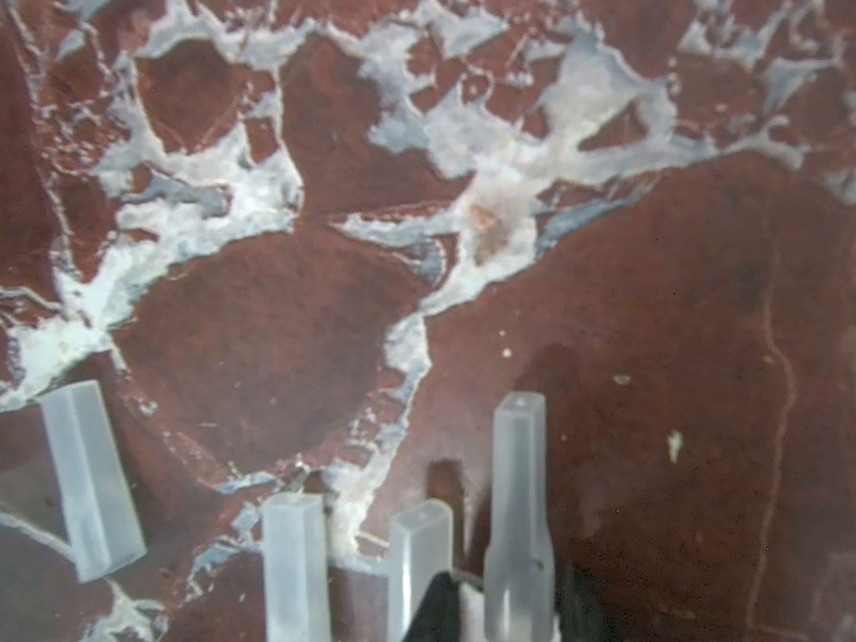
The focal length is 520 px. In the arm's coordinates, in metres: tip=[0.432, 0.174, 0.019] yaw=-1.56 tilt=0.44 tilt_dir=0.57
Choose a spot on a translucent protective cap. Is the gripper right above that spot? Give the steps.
Translucent protective cap: pixel (519, 489)
Where the gripper would land: (508, 598)
Offset right in the image ≈ 0.003 m
Offset up in the image ≈ 0.022 m
Image right, in the arm's axes = (cos(yaw), sin(yaw)) = (cos(-1.56), sin(-1.56)) = (0.011, -1.000)
Image up, in the arm's axes = (-sin(yaw), cos(yaw)) = (1.000, 0.011)
Move = offset right × image right + offset up × image up = 0.003 × (0.011, -1.000) + 0.022 × (1.000, 0.011) = (0.022, -0.003) m
Goal = tip + move = (0.432, 0.174) + (0.022, -0.003) = (0.454, 0.171) m
Length of the move = √(0.022² + (-0.003)²) = 0.022 m
Lined up (within 0.02 m)? 0.022 ≥ 0.02, so no
